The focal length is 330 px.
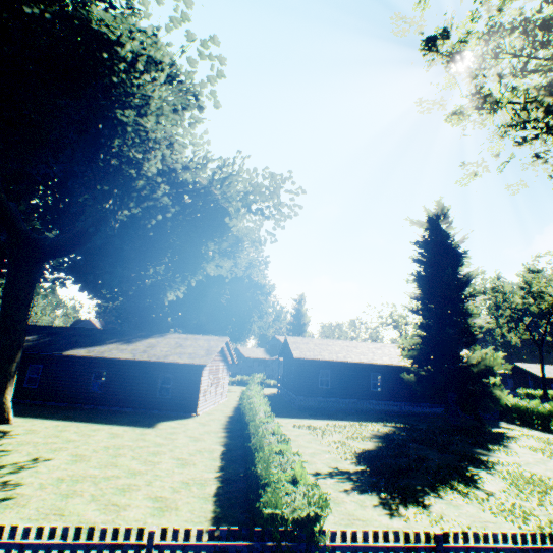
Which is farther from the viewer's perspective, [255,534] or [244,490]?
[244,490]

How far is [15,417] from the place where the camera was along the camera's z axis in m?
19.8

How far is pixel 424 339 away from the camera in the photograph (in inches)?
1113

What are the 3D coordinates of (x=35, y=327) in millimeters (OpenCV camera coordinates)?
(-21801, 4505, 30101)

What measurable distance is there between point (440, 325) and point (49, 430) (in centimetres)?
2913

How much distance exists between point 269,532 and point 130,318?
143ft

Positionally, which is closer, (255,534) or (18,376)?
(255,534)

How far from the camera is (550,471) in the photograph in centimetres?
1581

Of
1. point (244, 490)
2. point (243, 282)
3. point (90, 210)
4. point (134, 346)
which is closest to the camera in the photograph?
point (244, 490)

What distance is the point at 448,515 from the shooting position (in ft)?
33.7

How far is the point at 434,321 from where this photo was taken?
97.9 ft

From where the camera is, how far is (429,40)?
12472 mm

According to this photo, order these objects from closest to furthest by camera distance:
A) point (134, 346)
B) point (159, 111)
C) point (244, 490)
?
1. point (244, 490)
2. point (159, 111)
3. point (134, 346)

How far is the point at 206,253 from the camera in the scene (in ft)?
75.0

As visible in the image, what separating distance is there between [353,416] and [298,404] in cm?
665

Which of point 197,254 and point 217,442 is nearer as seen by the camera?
point 217,442

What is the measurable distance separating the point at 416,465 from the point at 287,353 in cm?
2359

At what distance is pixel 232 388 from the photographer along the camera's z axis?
46.1 m

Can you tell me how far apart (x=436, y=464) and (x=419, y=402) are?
17600 millimetres

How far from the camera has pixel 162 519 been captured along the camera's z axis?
8930 millimetres

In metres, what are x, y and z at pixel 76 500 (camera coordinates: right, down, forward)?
(-5.66, 6.33, 9.72)

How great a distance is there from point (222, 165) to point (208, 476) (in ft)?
54.5

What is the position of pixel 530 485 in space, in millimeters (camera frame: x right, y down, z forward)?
(10218, 8357, 13470)
